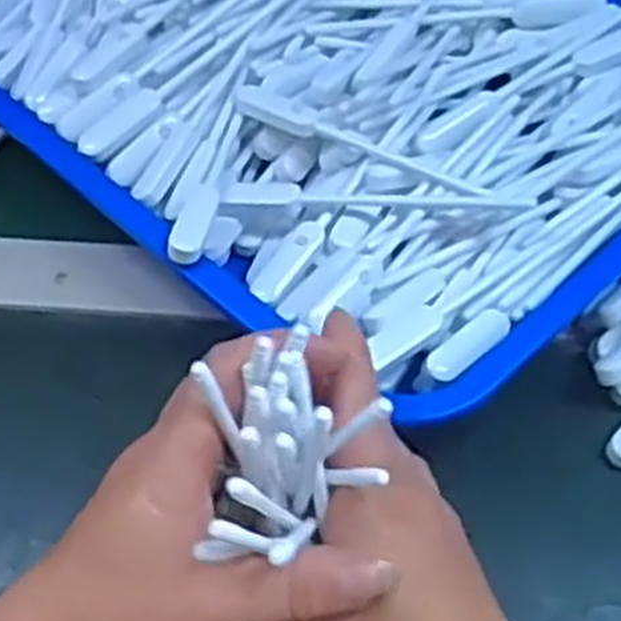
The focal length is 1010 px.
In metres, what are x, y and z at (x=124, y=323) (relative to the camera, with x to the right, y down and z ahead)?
(-0.086, 0.006, 0.459)

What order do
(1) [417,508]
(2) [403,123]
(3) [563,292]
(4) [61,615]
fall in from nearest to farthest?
(4) [61,615] → (1) [417,508] → (3) [563,292] → (2) [403,123]

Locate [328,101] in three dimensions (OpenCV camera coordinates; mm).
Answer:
(8, -97, 481)

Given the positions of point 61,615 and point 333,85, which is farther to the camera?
point 333,85

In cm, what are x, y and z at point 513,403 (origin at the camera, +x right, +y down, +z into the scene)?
(8.6, 4.0, 43.6)

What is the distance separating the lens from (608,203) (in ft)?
1.48

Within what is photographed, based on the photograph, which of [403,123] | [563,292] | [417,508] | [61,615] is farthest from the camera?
[403,123]

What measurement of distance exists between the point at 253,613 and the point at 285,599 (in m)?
0.01

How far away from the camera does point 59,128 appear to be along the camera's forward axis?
471 mm

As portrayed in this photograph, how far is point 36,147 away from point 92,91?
37mm

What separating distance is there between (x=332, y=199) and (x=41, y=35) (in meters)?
0.18

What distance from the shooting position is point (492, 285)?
436 millimetres

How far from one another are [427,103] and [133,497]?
26.0 cm

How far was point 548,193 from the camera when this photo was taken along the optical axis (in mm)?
461

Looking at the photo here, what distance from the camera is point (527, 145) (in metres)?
0.47

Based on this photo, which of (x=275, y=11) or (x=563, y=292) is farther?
(x=275, y=11)

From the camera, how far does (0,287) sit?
1.559ft

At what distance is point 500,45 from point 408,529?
0.933 ft

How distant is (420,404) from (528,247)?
0.324 ft

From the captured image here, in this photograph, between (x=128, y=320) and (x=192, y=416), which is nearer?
(x=192, y=416)

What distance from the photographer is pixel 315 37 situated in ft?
1.66

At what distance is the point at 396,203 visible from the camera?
17.78 inches

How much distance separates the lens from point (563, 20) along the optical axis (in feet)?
1.66
